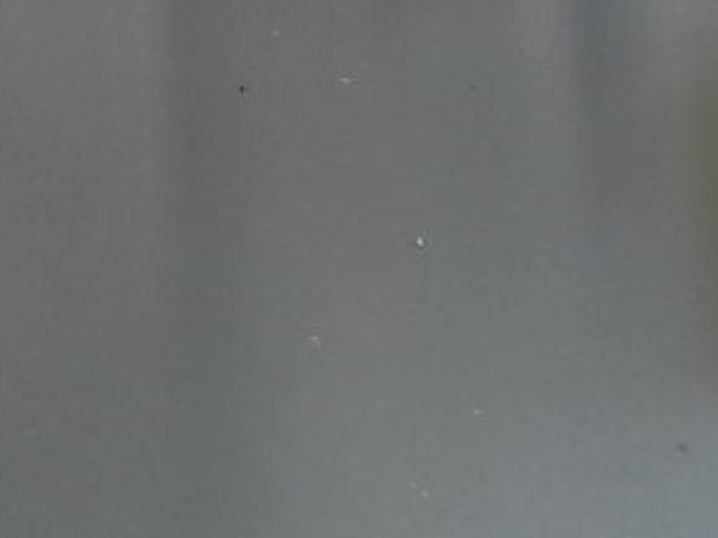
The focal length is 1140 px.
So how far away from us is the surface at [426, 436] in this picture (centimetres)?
34 centimetres
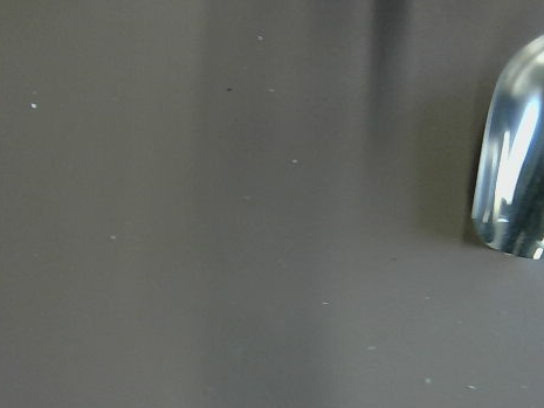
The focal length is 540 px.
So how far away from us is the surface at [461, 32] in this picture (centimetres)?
38 centimetres
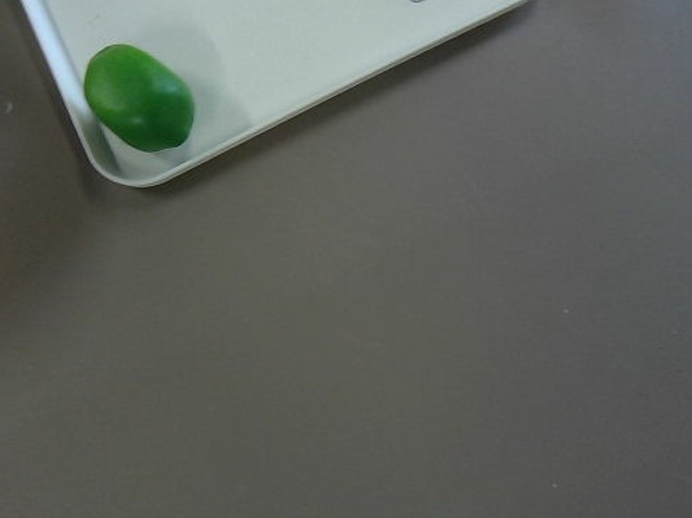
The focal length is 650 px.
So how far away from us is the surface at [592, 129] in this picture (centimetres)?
38 centimetres
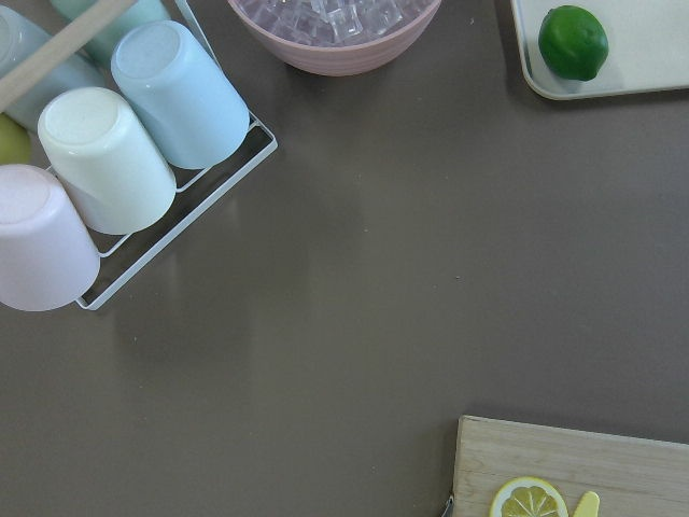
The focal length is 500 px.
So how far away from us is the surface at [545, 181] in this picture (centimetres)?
45 centimetres
